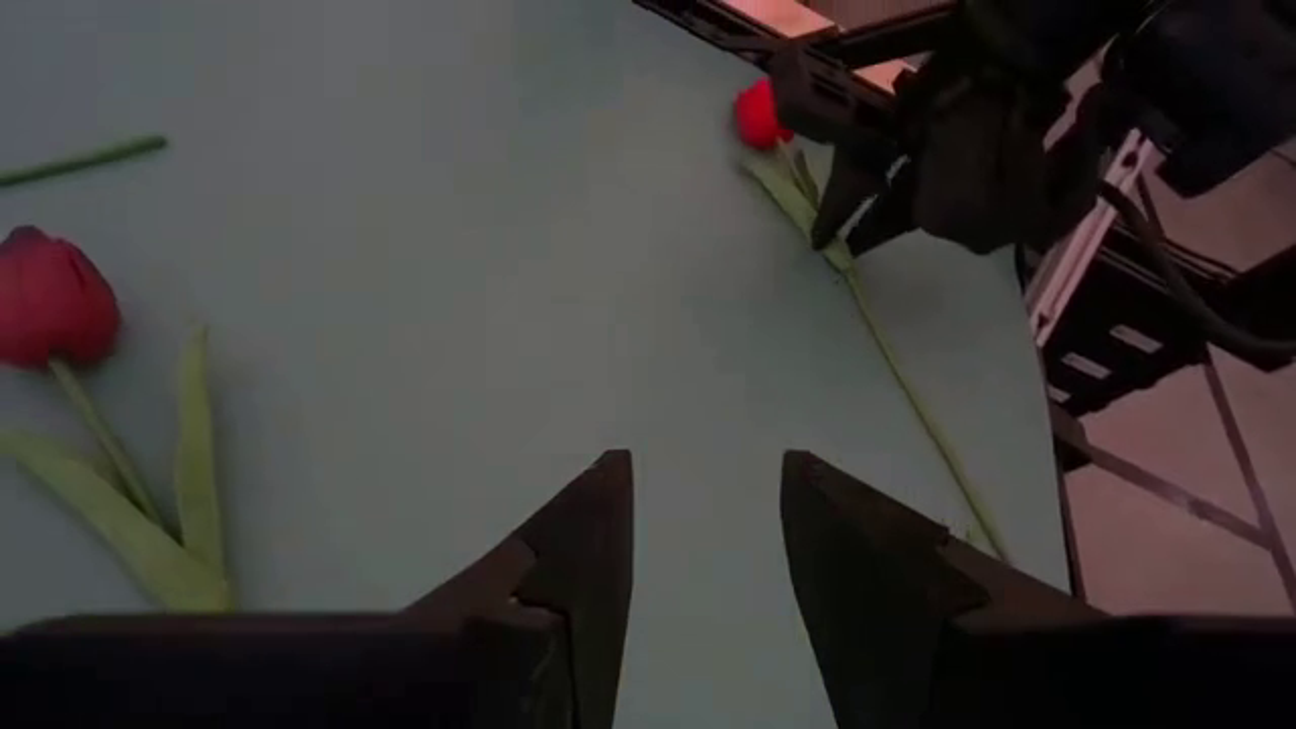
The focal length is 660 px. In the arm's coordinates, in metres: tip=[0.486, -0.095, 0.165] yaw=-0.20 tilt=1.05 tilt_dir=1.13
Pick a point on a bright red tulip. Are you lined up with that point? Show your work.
Bright red tulip: at (61, 316)
Going straight down, the gripper lands at: (507, 678)
Error right in the picture ≈ -0.161 m
Error up in the picture ≈ 0.087 m
Picture right, in the arm's axes = (cos(yaw), sin(yaw)) = (cos(-0.20), sin(-0.20)) = (0.980, -0.199)
Picture up, in the arm's axes = (-sin(yaw), cos(yaw)) = (0.199, 0.980)
Move = error right × picture right + error up × picture up = -0.161 × (0.980, -0.199) + 0.087 × (0.199, 0.980) = (-0.140, 0.117) m
Goal = tip + move = (0.486, -0.095) + (-0.140, 0.117) = (0.346, 0.022) m
Distance to move = √((-0.140)² + 0.117²) = 0.182 m
Lined up (within 0.02 m)? 0.182 ≥ 0.02, so no
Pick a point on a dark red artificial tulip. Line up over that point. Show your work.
Dark red artificial tulip: at (754, 132)
Going straight down, the gripper lands at: (507, 678)
Error right in the picture ≈ 0.104 m
Error up in the picture ≈ 0.323 m
Picture right, in the arm's axes = (cos(yaw), sin(yaw)) = (cos(-0.20), sin(-0.20)) = (0.980, -0.199)
Picture up, in the arm's axes = (-sin(yaw), cos(yaw)) = (0.199, 0.980)
Move = error right × picture right + error up × picture up = 0.104 × (0.980, -0.199) + 0.323 × (0.199, 0.980) = (0.166, 0.296) m
Goal = tip + move = (0.486, -0.095) + (0.166, 0.296) = (0.652, 0.201) m
Distance to move = √(0.166² + 0.296²) = 0.339 m
Lined up already (within 0.02 m)? 0.339 ≥ 0.02, so no
